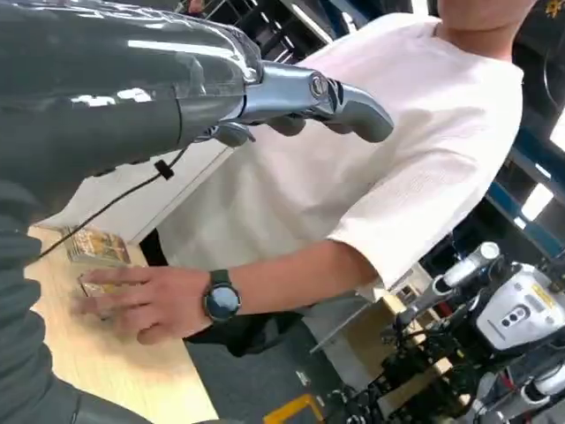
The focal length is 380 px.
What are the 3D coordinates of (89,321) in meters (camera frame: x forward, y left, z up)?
(0.460, 0.231, -0.131)

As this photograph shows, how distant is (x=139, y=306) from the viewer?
46.3 cm

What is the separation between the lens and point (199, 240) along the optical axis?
71.7cm

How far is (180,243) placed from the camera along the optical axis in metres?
0.740

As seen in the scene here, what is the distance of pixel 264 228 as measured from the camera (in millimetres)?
669

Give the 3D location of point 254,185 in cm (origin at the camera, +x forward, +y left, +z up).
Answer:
(67.8, 4.9, 4.6)

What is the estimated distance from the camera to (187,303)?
468mm

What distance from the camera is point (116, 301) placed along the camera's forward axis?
455mm

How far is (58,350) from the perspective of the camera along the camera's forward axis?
40.1 centimetres

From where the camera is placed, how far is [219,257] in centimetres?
70.6

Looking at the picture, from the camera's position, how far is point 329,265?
1.657ft

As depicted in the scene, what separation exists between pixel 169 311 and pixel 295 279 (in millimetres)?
160

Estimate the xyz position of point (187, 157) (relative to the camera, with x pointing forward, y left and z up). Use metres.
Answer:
(0.556, 0.136, 0.078)
